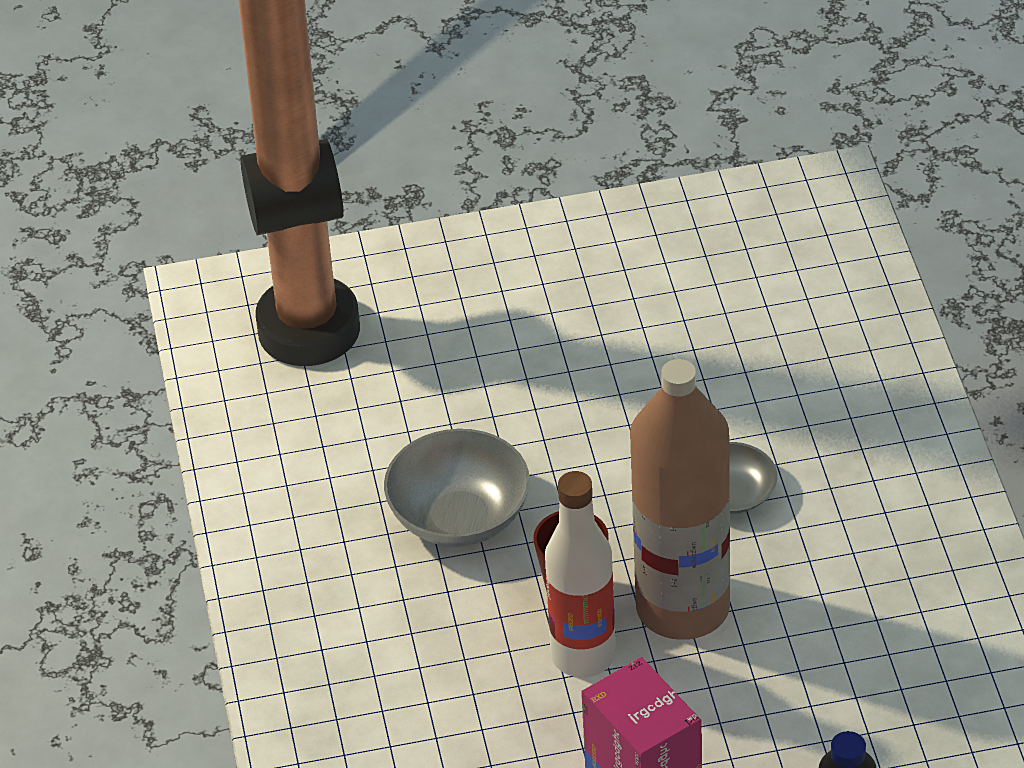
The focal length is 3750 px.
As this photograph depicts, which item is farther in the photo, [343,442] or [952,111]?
[952,111]

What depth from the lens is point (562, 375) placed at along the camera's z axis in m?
3.698

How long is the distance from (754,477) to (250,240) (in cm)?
168.2

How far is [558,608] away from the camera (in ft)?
11.064

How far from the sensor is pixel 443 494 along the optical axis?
3.590 metres

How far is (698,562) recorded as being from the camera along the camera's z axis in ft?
11.096

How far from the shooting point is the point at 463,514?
3571 millimetres

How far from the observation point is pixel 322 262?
3661 millimetres

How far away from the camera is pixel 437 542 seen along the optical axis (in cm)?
351.3

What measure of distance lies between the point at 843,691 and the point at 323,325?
668mm

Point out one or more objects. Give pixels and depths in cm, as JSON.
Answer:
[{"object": "bowl", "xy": [457, 486], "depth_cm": 359.6}]

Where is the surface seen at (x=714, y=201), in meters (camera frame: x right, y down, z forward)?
(0.209, -0.188, 3.861)

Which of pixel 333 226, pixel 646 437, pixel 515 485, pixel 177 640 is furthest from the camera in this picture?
pixel 333 226

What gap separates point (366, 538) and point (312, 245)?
0.971 feet

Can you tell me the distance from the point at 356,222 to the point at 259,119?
163.8 centimetres

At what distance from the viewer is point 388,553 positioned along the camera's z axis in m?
3.547

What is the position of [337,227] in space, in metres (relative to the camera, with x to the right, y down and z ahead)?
(-0.240, -0.215, 5.144)

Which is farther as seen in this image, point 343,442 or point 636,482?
point 343,442
